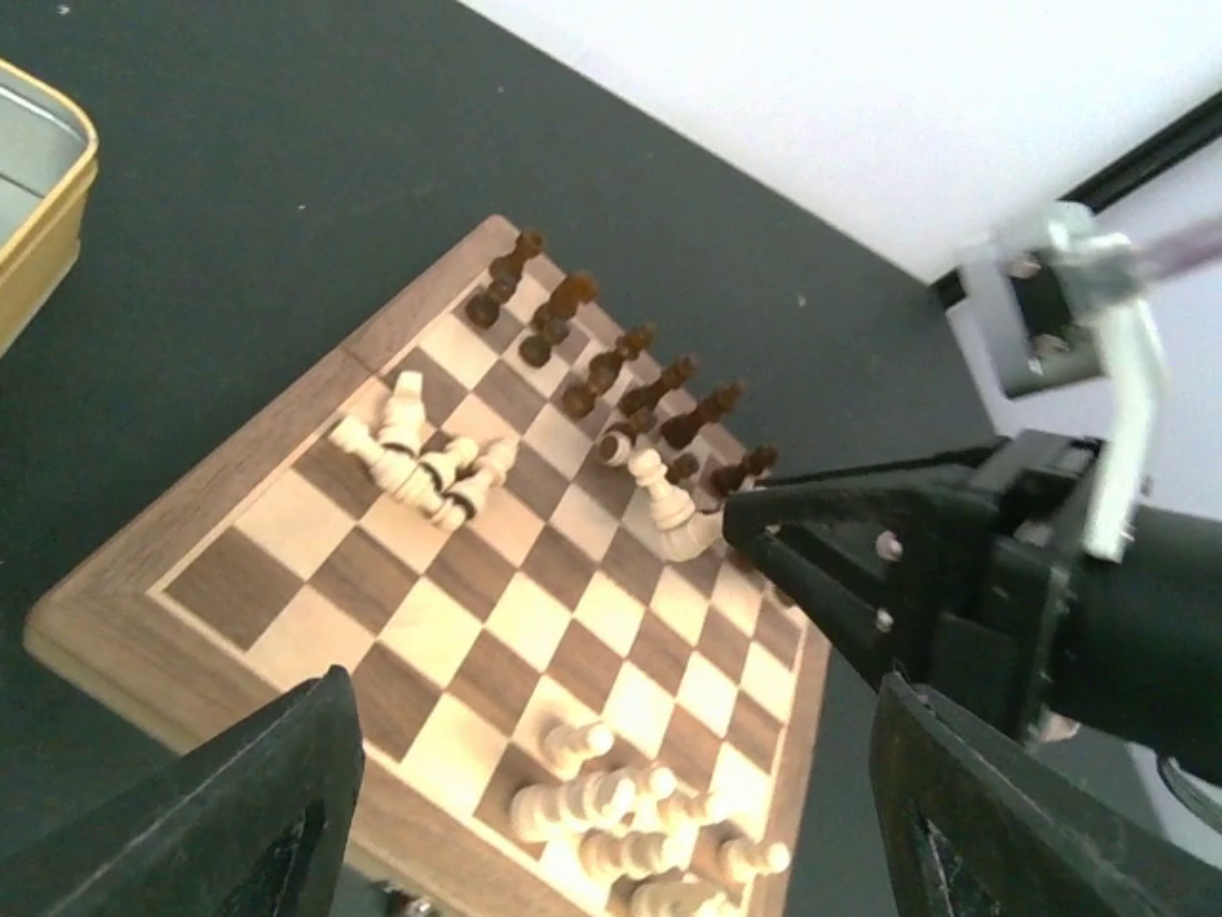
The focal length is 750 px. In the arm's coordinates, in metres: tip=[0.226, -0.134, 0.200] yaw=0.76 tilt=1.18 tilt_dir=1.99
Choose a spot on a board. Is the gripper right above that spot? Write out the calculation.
Board: at (524, 621)
Going straight down, the gripper lands at: (234, 856)
Gap right in the picture ≈ 0.084 m
Gap up in the picture ≈ 0.091 m
Picture right, in the arm's axes = (cos(yaw), sin(yaw)) = (cos(0.76), sin(0.76)) = (0.725, 0.689)
Picture up, in the arm's axes = (-sin(yaw), cos(yaw)) = (-0.689, 0.725)
Move = gap right × picture right + gap up × picture up = 0.084 × (0.725, 0.689) + 0.091 × (-0.689, 0.725) = (-0.002, 0.124) m
Target = tip + move = (0.226, -0.134) + (-0.002, 0.124) = (0.224, -0.010) m
Distance to move = √((-0.002)² + 0.124²) = 0.124 m
Lined up (within 0.02 m)? 0.124 ≥ 0.02, so no
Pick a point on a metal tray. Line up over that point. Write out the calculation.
Metal tray: at (48, 138)
Going straight down, the gripper lands at: (234, 856)
Gap right in the picture ≈ -0.125 m
Gap up in the picture ≈ 0.203 m
Picture right, in the arm's axes = (cos(yaw), sin(yaw)) = (cos(0.76), sin(0.76)) = (0.725, 0.689)
Picture up, in the arm's axes = (-sin(yaw), cos(yaw)) = (-0.689, 0.725)
Move = gap right × picture right + gap up × picture up = -0.125 × (0.725, 0.689) + 0.203 × (-0.689, 0.725) = (-0.230, 0.061) m
Target = tip + move = (0.226, -0.134) + (-0.230, 0.061) = (-0.004, -0.073) m
Distance to move = √((-0.230)² + 0.061²) = 0.238 m
Lined up before the move (within 0.02 m)? 0.238 ≥ 0.02, so no
